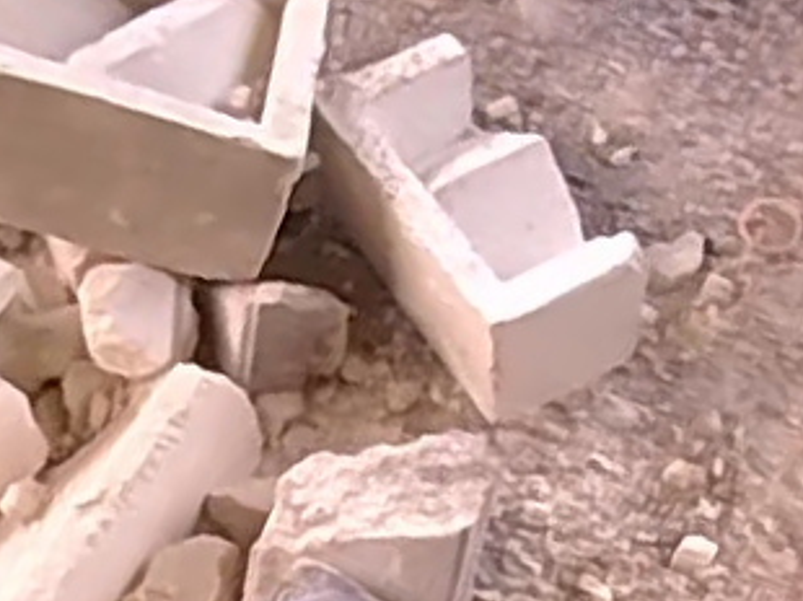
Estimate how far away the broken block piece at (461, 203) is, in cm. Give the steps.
Opposite edges: (360, 67), (597, 383)
Real size: about 23.1 cm
Size in pixels = sqrt((597 - 360)^2 + (383 - 67)^2) = 395 px
Focal length: about 1460 px
Distance = focal length * real size / size in pixels = 1460 * 23.1 / 395 = 85.4 cm
